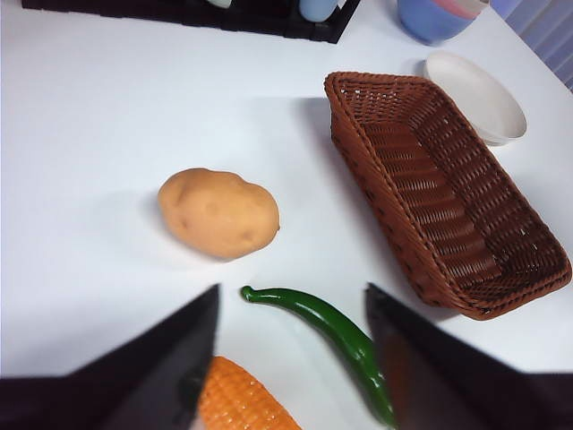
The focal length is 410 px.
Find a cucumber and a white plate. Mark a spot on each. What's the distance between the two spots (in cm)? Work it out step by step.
Cucumber: pixel (331, 328), depth ≈ 31.5 cm
White plate: pixel (474, 94), depth ≈ 70.7 cm
Offset in the image plane ≈ 41.0 cm
Depth offset = 70.7 − 31.5 = 39.2 cm
Total distance = √(offset in the image plane² + depth offset²) = √(41.0² + 39.2²) = 56.7 cm
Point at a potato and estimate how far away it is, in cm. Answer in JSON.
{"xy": [219, 213], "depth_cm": 28.5}
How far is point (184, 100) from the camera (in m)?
0.428
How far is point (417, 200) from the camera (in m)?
0.454
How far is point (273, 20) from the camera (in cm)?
54.8
